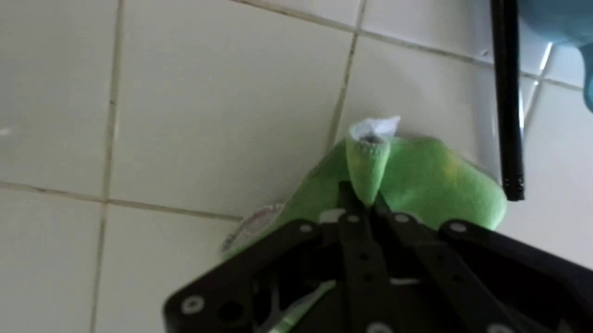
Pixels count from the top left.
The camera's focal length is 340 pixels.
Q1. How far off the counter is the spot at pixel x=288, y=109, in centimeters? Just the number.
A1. 0.0

